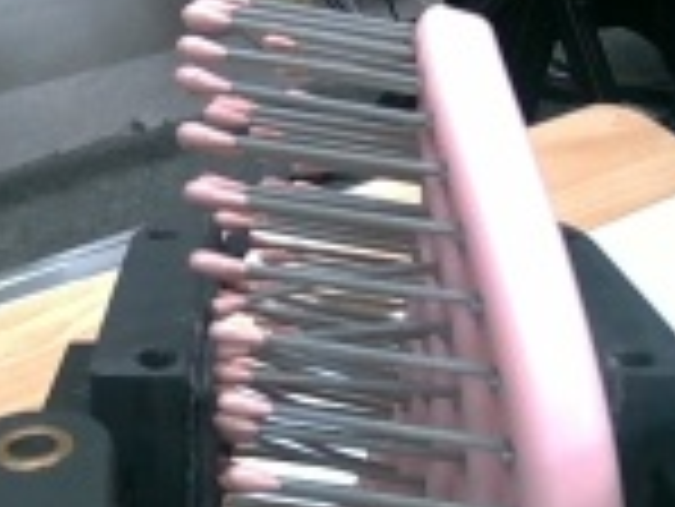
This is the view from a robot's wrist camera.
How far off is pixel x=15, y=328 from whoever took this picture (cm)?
40.9

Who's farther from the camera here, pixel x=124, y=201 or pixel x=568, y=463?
pixel x=124, y=201

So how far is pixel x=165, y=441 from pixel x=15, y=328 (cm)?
35.2

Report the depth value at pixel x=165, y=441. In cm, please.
7.9

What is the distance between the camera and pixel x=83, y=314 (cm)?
41.8

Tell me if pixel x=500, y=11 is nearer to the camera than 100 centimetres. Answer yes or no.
No

